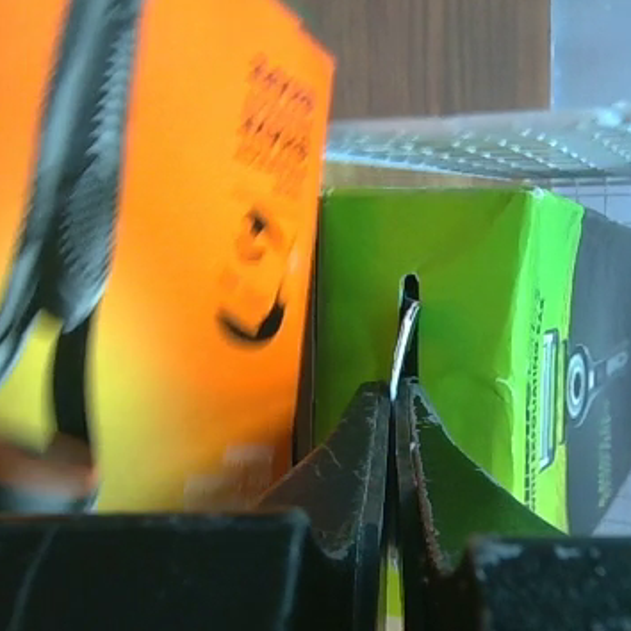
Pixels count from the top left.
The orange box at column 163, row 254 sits 59 mm from the gripper's fingertips.
